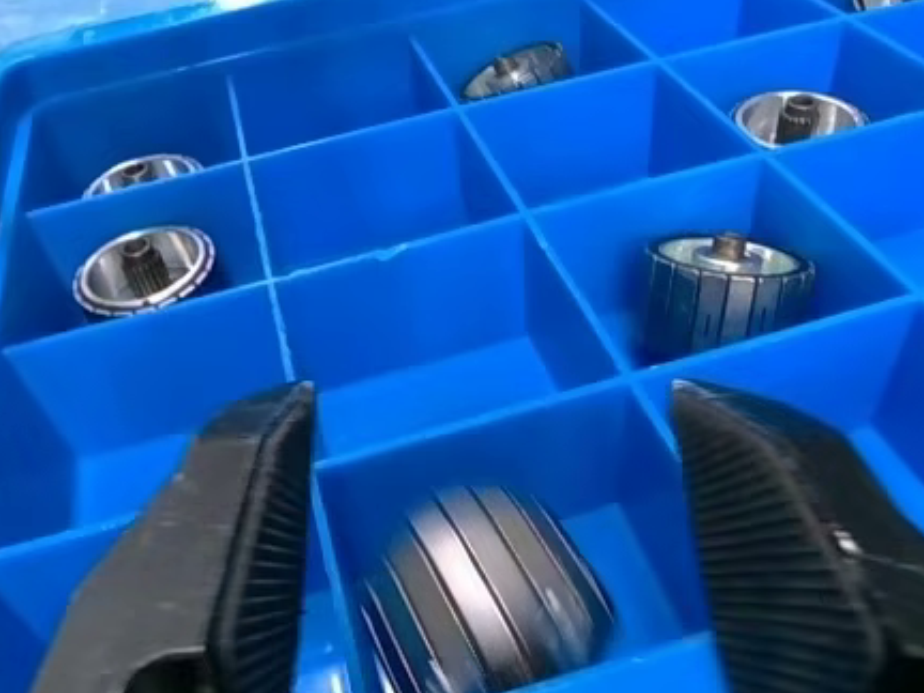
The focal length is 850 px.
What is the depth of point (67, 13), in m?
0.407
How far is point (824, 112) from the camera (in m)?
0.194
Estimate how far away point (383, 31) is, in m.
0.219
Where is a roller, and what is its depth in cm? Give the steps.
Location: (484, 602)
Endpoints: (367, 625), (581, 557)
Size in pixels = √((581 − 367)² + (625 − 557)²) = 225 px
Physical size ≈ 3.4 cm
Depth = focal length × physical size / size in pixels = 850 × 3.4 / 225 = 12.8 cm
